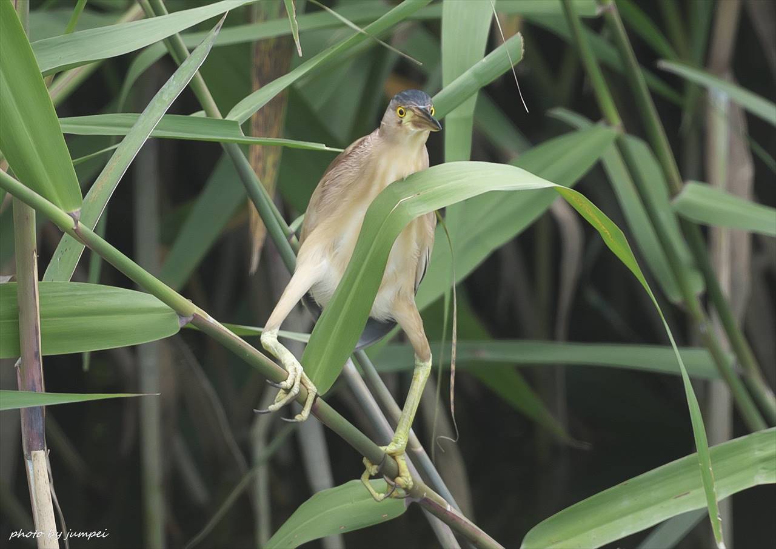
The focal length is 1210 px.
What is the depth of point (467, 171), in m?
0.504
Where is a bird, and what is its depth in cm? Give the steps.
Position in the image: (337, 251)
Edge pixels: (368, 490), (399, 92)
Span in the image = sqrt((399 - 368)^2 + (490 - 92)^2) = 399 px
Physical span ≈ 20.3 cm
Depth = focal length * physical span / span in the image = 1210 * 20.3 / 399 = 61.6 cm
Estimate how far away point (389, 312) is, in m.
0.634
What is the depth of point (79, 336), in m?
0.510
